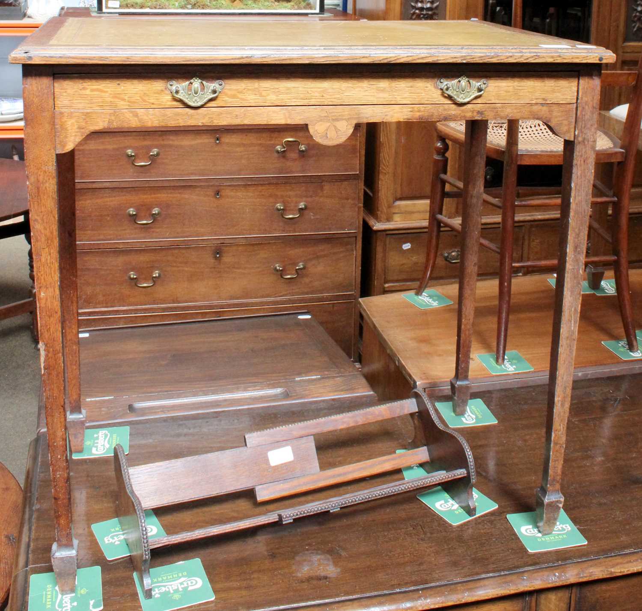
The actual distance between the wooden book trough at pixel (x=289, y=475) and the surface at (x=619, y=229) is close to 0.9 metres.
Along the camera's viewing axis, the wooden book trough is 1.7 metres out.
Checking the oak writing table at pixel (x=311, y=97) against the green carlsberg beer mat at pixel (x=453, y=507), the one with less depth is the oak writing table.
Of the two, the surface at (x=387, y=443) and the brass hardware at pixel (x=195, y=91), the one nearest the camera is the brass hardware at pixel (x=195, y=91).
